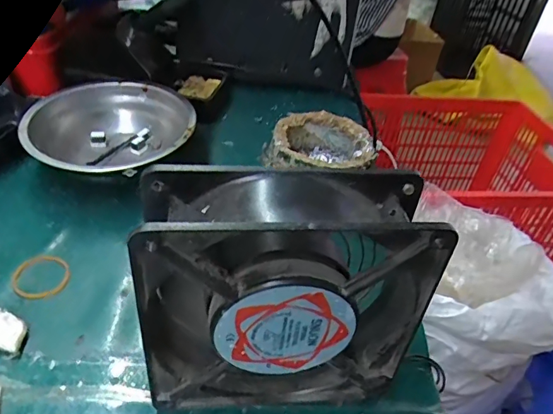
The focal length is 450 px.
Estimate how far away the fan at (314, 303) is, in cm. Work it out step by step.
Edge pixels: (127, 245), (457, 245)
Physical span ≈ 15.1 cm
Span in pixels = 457 - 127 = 330 px
Distance = focal length × physical span / span in pixels = 450 × 15.1 / 330 = 20.6 cm
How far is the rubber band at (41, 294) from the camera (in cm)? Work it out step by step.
Edge pixels: (11, 277), (70, 277)
Physical span ≈ 3.6 cm
Span in pixels = 70 - 11 = 59 px
Distance = focal length × physical span / span in pixels = 450 × 3.6 / 59 = 27.5 cm
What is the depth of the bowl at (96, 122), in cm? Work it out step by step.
Edge pixels: (18, 137), (196, 117)
Physical span ≈ 14.7 cm
Span in pixels = √((196 - 18)² + (137 - 117)²) = 179 px
Distance = focal length × physical span / span in pixels = 450 × 14.7 / 179 = 37.0 cm
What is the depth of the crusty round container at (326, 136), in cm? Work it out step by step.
Edge pixels: (262, 153), (377, 154)
Physical span ≈ 9.6 cm
Span in pixels = √((377 - 262)² + (154 - 153)²) = 115 px
Distance = focal length × physical span / span in pixels = 450 × 9.6 / 115 = 37.6 cm
